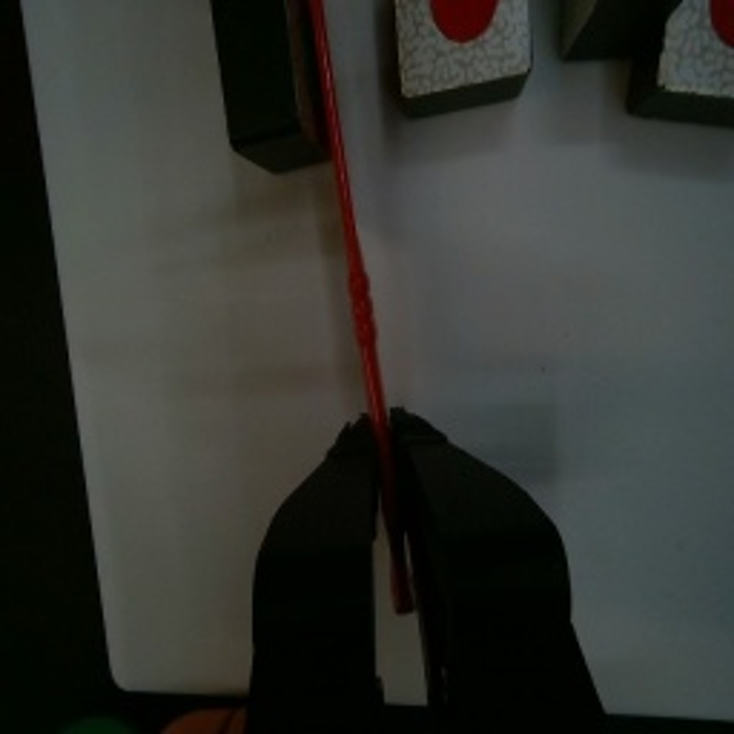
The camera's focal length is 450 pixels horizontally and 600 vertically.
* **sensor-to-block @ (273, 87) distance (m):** 0.101
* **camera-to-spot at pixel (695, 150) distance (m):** 0.121
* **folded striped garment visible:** no
